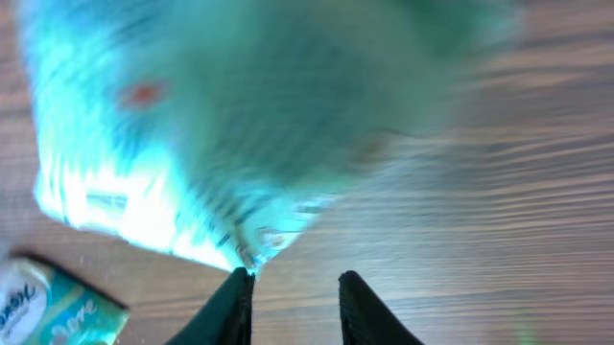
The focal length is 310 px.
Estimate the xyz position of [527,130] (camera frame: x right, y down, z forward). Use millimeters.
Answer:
(62, -11, 86)

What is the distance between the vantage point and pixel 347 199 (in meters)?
0.11

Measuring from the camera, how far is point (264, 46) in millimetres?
76

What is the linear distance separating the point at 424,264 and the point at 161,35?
0.425 ft

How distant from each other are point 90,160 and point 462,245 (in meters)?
0.14

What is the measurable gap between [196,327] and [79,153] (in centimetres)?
8.0

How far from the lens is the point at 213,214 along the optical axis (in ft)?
0.39

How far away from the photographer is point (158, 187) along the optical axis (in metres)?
0.11

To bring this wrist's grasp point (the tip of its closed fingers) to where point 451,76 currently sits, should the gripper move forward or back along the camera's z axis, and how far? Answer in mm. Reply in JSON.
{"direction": "back", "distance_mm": 17}

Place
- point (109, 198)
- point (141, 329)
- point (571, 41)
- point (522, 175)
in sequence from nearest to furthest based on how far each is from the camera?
point (571, 41)
point (522, 175)
point (109, 198)
point (141, 329)

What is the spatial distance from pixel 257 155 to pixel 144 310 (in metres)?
0.16

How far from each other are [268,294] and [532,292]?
0.13 metres

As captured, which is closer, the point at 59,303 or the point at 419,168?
the point at 419,168

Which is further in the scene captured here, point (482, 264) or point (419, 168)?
point (482, 264)

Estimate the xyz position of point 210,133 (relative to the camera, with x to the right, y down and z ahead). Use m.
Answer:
(-0.029, -0.011, 0.095)

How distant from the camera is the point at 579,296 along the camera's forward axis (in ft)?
0.47

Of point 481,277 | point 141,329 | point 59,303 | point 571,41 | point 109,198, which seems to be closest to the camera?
point 571,41

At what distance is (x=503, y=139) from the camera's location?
0.09 metres

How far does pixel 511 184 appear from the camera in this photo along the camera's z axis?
10.1 cm

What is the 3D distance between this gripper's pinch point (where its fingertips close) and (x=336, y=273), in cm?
5.7

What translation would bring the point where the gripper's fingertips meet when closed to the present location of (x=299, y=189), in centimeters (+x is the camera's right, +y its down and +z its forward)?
(-0.1, -2.9, 1.4)

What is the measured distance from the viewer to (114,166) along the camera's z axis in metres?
0.11

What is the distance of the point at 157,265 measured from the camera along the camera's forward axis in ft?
0.52

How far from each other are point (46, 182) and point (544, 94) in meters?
0.17

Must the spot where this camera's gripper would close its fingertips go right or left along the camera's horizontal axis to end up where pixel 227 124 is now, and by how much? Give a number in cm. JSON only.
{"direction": "left", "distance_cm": 2.2}

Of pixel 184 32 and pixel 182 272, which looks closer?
pixel 184 32

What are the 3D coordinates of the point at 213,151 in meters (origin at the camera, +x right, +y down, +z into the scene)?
(-0.029, -0.006, 0.100)
